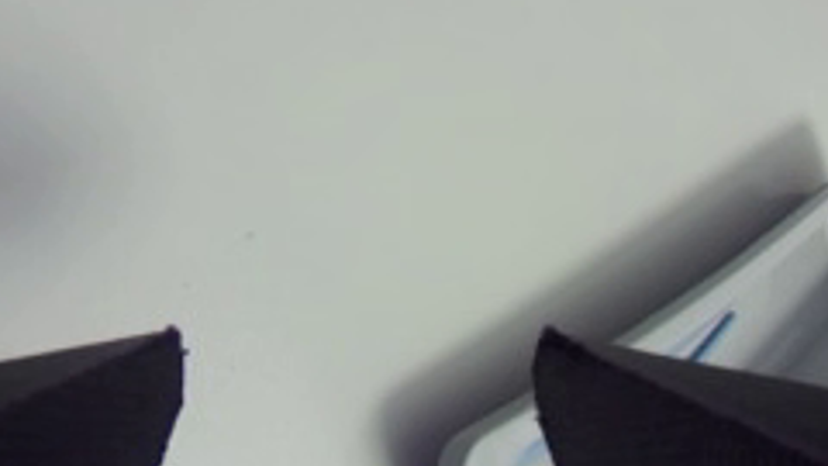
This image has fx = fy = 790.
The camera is 0.205 meters above the table.
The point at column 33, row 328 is 0.000 meters above the table.
